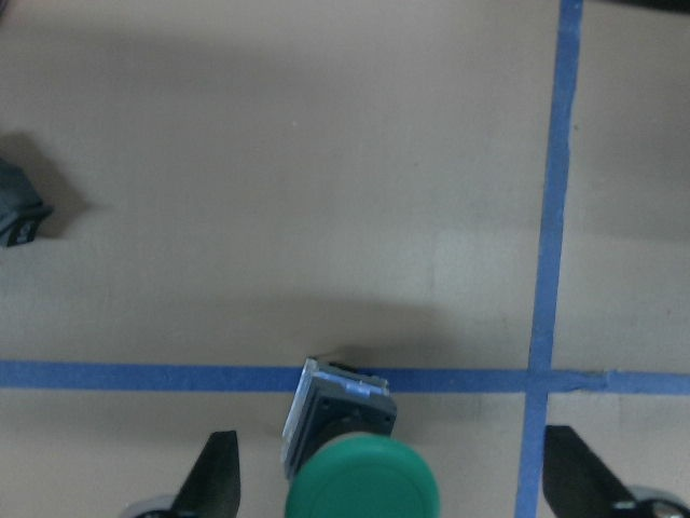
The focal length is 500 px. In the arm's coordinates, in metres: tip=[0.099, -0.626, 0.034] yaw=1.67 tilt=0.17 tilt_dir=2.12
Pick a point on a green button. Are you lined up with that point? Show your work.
Green button: pixel (362, 477)
Going straight down, the gripper lands at: (386, 440)
Gap right in the image ≈ -0.011 m
Gap up in the image ≈ -0.002 m
Image right, in the arm's axes = (cos(yaw), sin(yaw)) = (cos(1.67), sin(1.67)) = (-0.099, 0.995)
Image up, in the arm's axes = (-sin(yaw), cos(yaw)) = (-0.995, -0.099)
Move = gap right × image right + gap up × image up = -0.011 × (-0.099, 0.995) + (-0.002) × (-0.995, -0.099) = (0.003, -0.011) m
New position = tip + move = (0.099, -0.626) + (0.003, -0.011) = (0.102, -0.637) m
Length of the move = √(0.003² + (-0.011)²) = 0.011 m
Lined up (within 0.02 m)? 0.011 < 0.02, so yes
